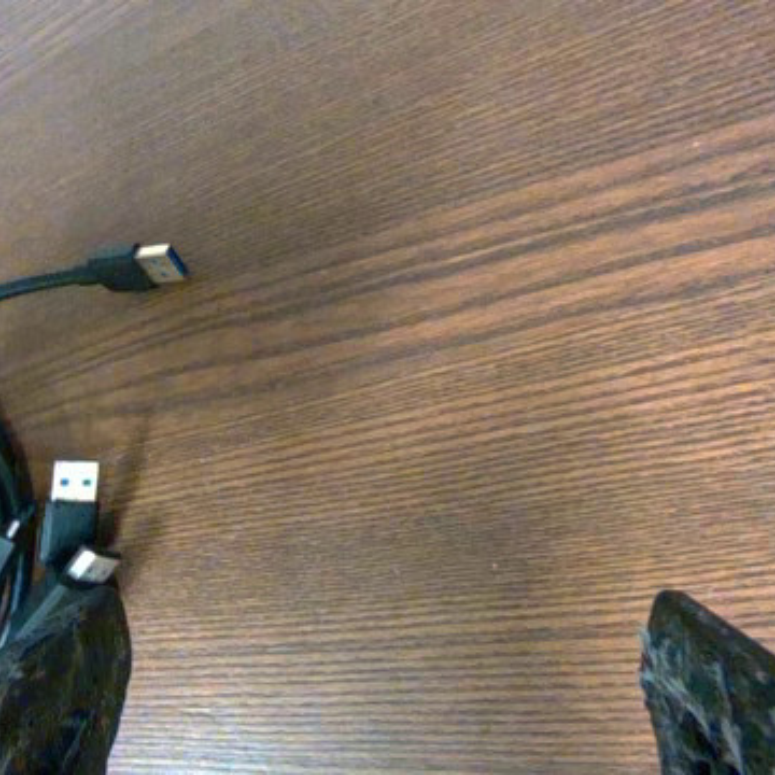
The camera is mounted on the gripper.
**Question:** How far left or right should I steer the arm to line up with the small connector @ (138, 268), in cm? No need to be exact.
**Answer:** Left 8 cm

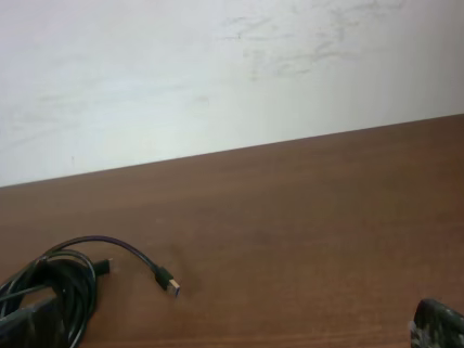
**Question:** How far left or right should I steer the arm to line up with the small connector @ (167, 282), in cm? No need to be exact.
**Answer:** Left 7 cm

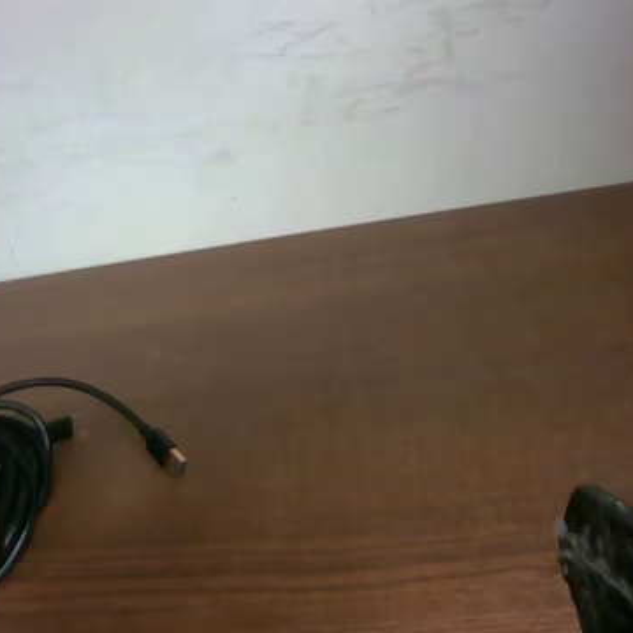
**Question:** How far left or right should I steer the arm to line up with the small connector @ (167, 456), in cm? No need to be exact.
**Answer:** Left 7 cm

